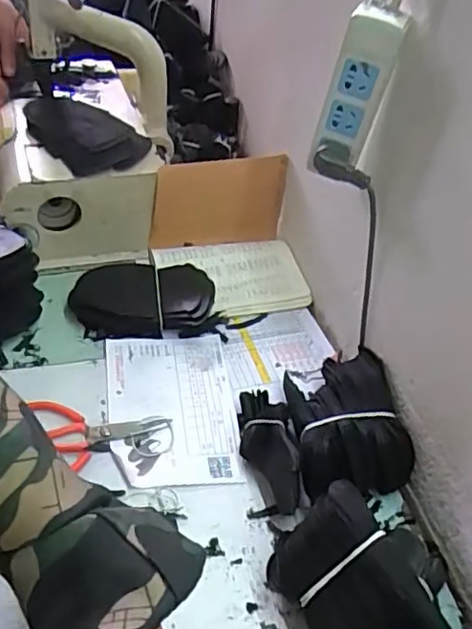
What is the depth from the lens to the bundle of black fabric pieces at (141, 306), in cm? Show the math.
Edge pixels: (67, 301), (215, 299)
Physical size parallel to the image plane ≈ 19.2 cm
Apparent size = √((215 − 67)² + (301 − 299)²) = 148 px
Focal length ≈ 610 px
Depth = focal length × physical size ÷ apparent size = 610 × 19.2 ÷ 148 = 79.1 cm
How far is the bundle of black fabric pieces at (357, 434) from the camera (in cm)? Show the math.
Edge pixels: (326, 360), (371, 494)
Physical size parallel to the image plane ≈ 15.6 cm
Apparent size = √((371 − 326)² + (494 − 360)²) = 141 px
Depth = focal length × physical size ÷ apparent size = 610 × 15.6 ÷ 141 = 67.5 cm
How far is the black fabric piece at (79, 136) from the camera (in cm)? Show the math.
Edge pixels: (34, 98), (127, 169)
Physical size parallel to the image plane ≈ 15.7 cm
Apparent size = √((127 − 34)² + (169 − 98)²) = 117 px
Depth = focal length × physical size ÷ apparent size = 610 × 15.7 ÷ 117 = 81.9 cm
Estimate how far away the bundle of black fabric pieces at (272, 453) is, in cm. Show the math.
Edge pixels: (260, 389), (276, 514)
Physical size parallel to the image plane ≈ 13.5 cm
Apparent size = √((276 − 260)² + (514 − 389)²) = 126 px
Depth = focal length × physical size ÷ apparent size = 610 × 13.5 ÷ 126 = 65.4 cm
